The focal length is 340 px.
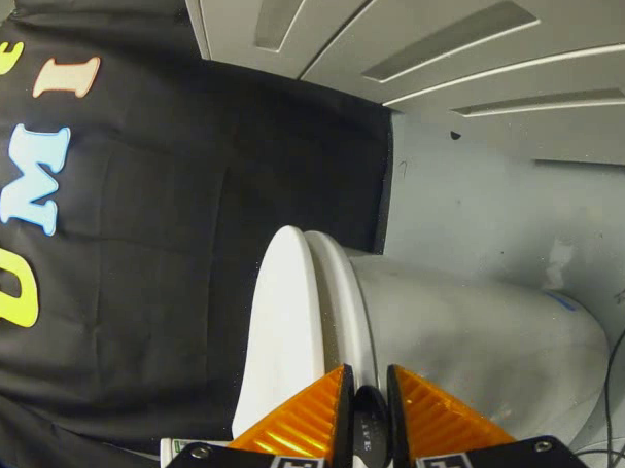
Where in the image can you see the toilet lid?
(285, 312)

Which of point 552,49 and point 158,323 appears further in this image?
point 158,323

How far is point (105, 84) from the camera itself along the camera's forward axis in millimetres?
914

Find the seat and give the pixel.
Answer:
(343, 296)

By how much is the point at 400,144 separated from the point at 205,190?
25.06 inches

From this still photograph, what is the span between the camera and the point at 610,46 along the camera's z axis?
10.0 cm

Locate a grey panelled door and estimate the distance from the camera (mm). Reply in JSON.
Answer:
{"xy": [479, 19], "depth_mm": 139}

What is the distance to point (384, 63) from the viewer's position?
0.840 feet

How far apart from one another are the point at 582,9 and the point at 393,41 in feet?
0.476

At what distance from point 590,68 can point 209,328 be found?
109.4cm

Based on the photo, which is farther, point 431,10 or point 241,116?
point 241,116

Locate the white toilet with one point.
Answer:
(479,348)

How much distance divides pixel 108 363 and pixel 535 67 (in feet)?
4.227

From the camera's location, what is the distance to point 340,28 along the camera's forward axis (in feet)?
0.678

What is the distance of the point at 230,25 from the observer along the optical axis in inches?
9.10

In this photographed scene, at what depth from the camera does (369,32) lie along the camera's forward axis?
0.665 feet

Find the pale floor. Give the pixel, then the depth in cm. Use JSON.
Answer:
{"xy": [520, 204], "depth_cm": 55.2}

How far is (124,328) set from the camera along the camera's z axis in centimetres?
92.8

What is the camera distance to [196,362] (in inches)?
38.37

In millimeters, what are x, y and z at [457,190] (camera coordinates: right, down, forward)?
(341, -118, 740)

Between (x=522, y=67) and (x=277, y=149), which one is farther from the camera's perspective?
(x=277, y=149)

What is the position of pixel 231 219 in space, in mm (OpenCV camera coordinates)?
(-252, -49, 1020)
